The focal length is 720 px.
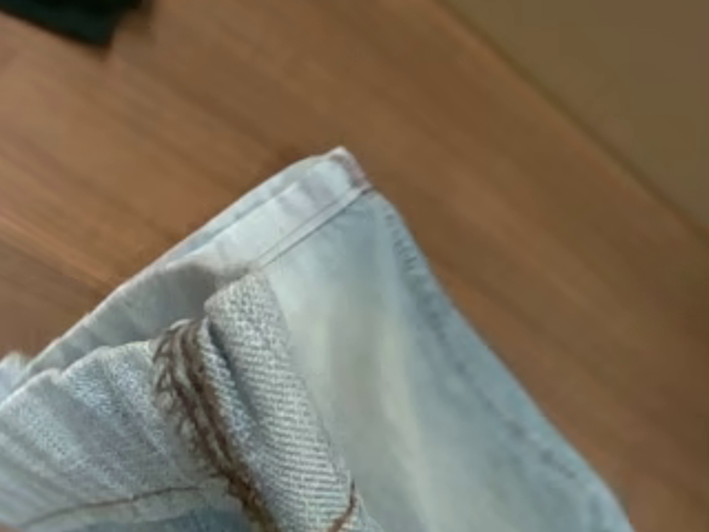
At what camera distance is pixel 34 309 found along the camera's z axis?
36.9 centimetres

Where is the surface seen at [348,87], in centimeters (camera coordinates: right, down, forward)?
(-0.4, -13.1, 54.3)

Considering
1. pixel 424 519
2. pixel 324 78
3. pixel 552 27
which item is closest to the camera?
pixel 424 519

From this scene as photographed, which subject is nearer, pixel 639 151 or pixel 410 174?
pixel 410 174

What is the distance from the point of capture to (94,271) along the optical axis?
1.288 feet

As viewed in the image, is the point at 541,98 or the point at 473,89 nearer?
the point at 473,89

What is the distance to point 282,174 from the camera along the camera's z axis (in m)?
0.482

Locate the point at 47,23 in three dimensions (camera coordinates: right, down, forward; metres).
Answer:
(-0.177, -0.139, 0.422)

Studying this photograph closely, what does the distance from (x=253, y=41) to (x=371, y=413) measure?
26.7cm

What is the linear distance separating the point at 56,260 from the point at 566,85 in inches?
18.58

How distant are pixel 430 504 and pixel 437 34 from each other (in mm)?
384

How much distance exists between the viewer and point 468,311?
537 millimetres

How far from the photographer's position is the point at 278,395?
8.1 cm

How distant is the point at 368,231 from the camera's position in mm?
496

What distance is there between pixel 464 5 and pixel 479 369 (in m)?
0.314

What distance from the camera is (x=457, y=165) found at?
1.913 feet

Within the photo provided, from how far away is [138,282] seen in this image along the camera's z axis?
400 mm

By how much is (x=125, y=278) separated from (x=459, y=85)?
1.125ft

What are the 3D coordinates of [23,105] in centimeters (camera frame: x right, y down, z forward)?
(-18.4, -8.8, 40.2)

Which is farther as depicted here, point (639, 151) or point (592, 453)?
point (639, 151)

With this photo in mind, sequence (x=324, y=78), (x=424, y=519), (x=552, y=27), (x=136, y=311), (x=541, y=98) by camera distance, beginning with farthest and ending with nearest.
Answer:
1. (x=541, y=98)
2. (x=552, y=27)
3. (x=324, y=78)
4. (x=424, y=519)
5. (x=136, y=311)

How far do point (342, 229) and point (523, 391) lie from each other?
0.622ft

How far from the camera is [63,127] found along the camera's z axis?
0.411m
